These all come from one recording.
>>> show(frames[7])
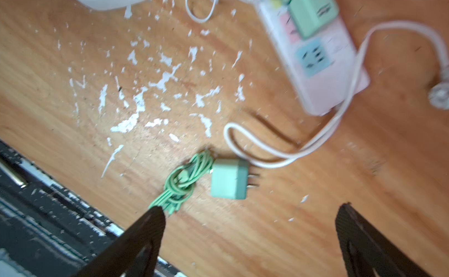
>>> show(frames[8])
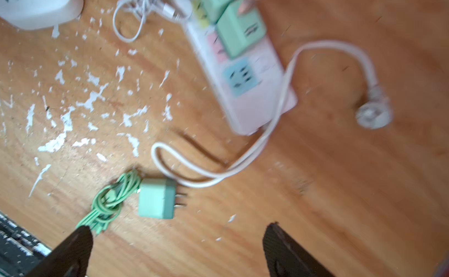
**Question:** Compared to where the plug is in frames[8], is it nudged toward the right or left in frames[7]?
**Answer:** right

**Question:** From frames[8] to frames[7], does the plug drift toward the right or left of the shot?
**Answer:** right

